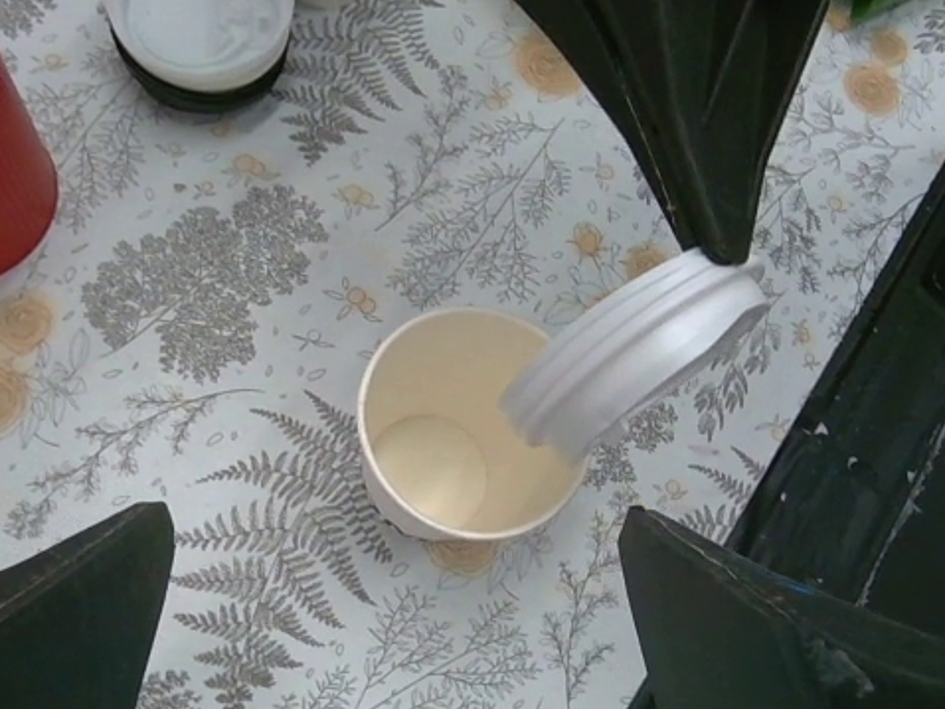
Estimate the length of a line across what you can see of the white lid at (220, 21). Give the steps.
Real span ≈ 8.8 cm
Edge pixels: (111, 21), (289, 21)
Span in the image = 289 − 111 = 178 px
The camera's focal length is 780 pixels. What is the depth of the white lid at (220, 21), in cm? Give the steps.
Depth = focal length × real span / span in the image = 780 × 8.8 / 178 = 38.6 cm
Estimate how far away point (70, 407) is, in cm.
36.9
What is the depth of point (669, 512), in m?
0.402
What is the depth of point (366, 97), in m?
0.439
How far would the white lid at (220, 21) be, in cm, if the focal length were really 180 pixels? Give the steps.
Depth = focal length × real span / span in the image = 180 × 8.8 / 178 = 8.9 cm
